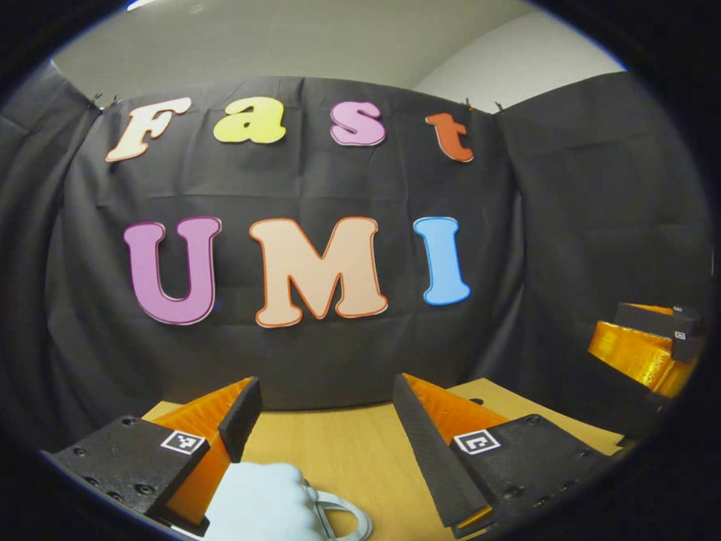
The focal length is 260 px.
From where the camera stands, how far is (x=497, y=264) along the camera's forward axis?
79.9cm

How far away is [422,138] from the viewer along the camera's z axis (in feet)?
2.622

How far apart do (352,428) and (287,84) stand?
1266mm

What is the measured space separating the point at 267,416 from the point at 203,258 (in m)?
0.534

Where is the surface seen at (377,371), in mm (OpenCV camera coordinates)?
(56, 330, 695)

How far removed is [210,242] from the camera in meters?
0.565

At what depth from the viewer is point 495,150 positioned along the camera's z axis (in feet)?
2.706

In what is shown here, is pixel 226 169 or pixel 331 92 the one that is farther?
pixel 331 92

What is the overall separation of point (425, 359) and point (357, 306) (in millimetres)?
296

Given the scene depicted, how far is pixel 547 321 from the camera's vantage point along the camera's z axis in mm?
709

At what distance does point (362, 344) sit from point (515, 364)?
605mm

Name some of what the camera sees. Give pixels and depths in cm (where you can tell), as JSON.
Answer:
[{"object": "small pale blue suitcase", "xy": [263, 507]}, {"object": "white loop handle", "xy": [352, 523]}, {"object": "wooden table", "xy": [347, 449], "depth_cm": 47.4}]

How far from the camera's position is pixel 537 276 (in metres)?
0.772

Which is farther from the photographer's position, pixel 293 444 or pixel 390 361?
pixel 390 361

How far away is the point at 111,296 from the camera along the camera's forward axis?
484 mm

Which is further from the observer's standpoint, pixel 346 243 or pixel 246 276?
pixel 346 243

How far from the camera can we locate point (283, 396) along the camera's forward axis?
0.626m

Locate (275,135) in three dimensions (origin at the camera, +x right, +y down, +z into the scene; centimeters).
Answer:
(-24.7, -47.0, 65.8)
